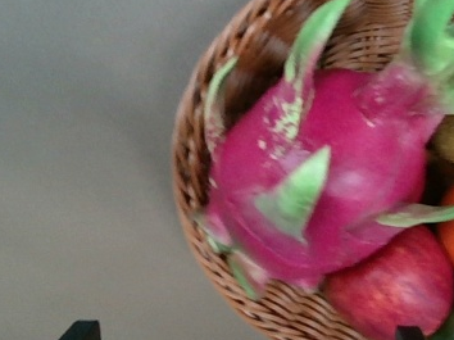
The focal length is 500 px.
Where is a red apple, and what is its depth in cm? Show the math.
Position in the image: (402, 285)
Edge pixels: (348, 322), (450, 263)
Apparent span = sqrt((450 - 348)^2 + (322 - 263)^2) = 118 px
Actual span: about 6.4 cm
Distance from the camera = focal length * actual span / apparent span = 500 * 6.4 / 118 = 27.1 cm
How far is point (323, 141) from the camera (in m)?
0.21
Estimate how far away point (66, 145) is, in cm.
34.4
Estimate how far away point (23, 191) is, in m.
0.36
